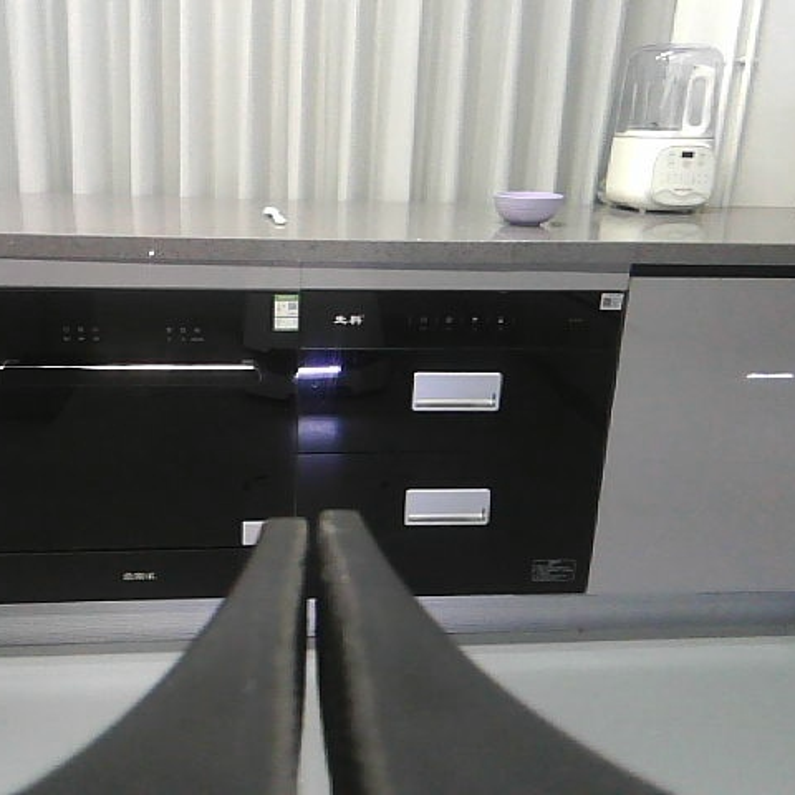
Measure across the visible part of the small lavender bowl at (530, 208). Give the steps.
Actual size ≈ 11.7 cm
Endpoints: (496, 208), (558, 208)
Size in pixels = 558 − 496 = 62 px
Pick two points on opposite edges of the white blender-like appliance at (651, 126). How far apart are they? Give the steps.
Actual size ≈ 22.4 cm
Endpoints: (615, 123), (717, 132)
Size in pixels = √((717 − 615)² + (132 − 123)²) = 102 px
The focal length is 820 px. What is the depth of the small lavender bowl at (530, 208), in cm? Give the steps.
Depth = focal length × actual size / size in pixels = 820 × 11.7 / 62 = 154.7 cm
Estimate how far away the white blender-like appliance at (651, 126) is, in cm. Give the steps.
Depth = focal length × actual size / size in pixels = 820 × 22.4 / 102 = 180.1 cm
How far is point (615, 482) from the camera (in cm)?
159.4
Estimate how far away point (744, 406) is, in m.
1.56
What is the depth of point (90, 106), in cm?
194.1
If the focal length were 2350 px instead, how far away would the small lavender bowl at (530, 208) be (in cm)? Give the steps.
Depth = focal length × actual size / size in pixels = 2350 × 11.7 / 62 = 443.5 cm
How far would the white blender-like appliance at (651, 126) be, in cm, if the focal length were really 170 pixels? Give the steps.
Depth = focal length × actual size / size in pixels = 170 × 22.4 / 102 = 37.3 cm
